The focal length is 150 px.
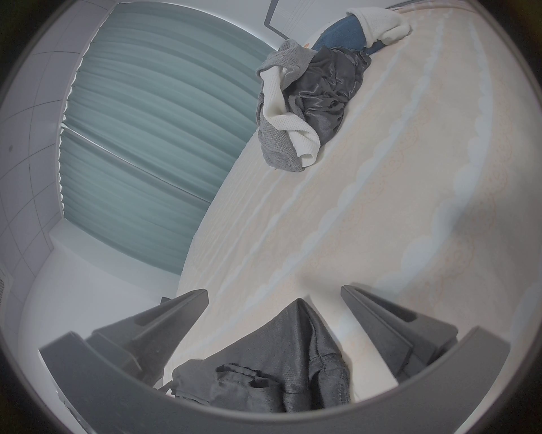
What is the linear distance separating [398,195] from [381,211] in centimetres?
1.7

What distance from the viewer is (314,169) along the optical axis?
183 millimetres

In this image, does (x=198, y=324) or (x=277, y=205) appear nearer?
(x=277, y=205)

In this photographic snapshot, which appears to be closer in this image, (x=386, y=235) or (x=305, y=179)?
(x=386, y=235)

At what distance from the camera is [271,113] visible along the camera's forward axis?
16.8cm

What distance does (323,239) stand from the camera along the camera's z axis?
0.13 meters

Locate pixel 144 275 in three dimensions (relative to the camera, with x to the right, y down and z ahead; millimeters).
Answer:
(-2038, 935, 1802)

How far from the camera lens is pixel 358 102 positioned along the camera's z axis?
0.16 meters

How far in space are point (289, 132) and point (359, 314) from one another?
0.21 metres

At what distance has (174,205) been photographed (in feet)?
5.12

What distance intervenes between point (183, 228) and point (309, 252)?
201.0 centimetres

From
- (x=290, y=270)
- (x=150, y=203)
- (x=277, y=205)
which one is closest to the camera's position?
(x=290, y=270)

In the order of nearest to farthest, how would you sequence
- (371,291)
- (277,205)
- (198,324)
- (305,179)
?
(371,291), (305,179), (277,205), (198,324)

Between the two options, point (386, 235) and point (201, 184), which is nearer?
point (386, 235)

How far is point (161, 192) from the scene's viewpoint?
4.717 ft

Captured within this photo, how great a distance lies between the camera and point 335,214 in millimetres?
128

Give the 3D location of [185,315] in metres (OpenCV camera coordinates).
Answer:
(-0.046, 0.053, 0.063)

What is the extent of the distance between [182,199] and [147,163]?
56.5 cm

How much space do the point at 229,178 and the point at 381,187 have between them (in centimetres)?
95.0

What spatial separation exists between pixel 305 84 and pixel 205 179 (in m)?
1.54

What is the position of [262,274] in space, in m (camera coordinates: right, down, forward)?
(-0.011, 0.073, 0.181)

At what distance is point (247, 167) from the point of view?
574 mm

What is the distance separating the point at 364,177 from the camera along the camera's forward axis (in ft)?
0.38
